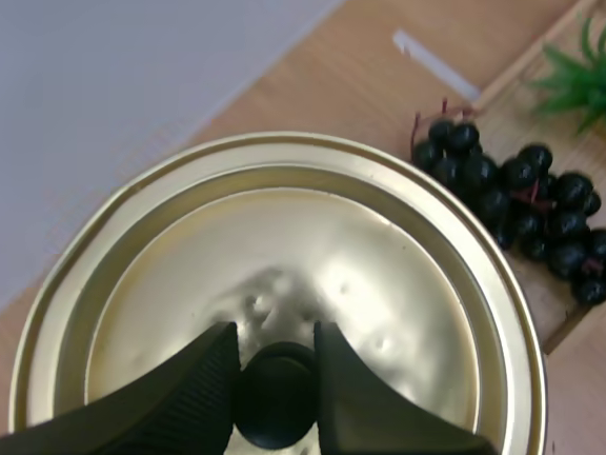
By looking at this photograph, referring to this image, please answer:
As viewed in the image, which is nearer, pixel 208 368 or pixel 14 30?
pixel 208 368

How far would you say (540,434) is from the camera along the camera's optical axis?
150 mm

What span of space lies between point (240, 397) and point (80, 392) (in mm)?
72

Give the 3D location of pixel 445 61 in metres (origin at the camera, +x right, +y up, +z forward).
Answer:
(0.099, 0.115, 0.281)

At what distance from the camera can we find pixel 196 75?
11.47 inches

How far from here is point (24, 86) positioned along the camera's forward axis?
0.249 metres

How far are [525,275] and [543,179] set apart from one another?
61 millimetres

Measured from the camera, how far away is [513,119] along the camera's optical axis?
0.263 meters

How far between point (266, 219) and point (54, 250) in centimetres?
19.3

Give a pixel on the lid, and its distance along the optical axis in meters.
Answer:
(282, 270), 0.154 meters

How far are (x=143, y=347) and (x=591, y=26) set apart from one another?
333 mm

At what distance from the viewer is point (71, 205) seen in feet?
0.920

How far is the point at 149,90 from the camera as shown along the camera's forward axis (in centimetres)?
29.2

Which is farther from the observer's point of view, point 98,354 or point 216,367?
point 98,354

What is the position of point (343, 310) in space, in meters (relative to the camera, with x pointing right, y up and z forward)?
(0.015, -0.031, 0.152)

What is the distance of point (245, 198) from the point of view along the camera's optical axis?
0.156 metres

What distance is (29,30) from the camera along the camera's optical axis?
0.248 m

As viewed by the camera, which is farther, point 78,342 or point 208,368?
point 78,342
